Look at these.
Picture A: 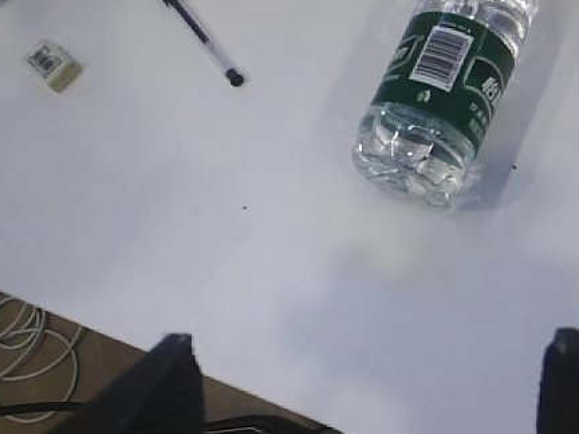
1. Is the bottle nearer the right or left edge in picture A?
right
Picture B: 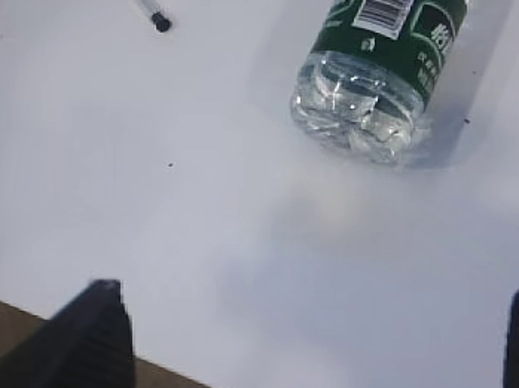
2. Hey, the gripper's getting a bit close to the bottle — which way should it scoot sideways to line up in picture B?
right
